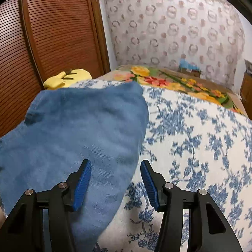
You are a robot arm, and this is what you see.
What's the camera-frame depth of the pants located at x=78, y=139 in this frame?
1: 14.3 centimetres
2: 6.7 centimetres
1
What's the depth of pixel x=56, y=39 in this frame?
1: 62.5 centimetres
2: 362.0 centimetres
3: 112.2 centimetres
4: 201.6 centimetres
1
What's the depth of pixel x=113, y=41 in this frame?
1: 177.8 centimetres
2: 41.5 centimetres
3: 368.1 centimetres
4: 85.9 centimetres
1
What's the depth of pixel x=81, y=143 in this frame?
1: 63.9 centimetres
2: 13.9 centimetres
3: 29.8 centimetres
2
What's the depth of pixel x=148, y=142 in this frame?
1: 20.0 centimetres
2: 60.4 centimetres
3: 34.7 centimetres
1
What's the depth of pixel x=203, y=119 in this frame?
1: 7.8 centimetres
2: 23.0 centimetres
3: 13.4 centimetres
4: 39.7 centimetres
2
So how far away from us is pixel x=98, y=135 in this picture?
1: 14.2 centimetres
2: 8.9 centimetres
1
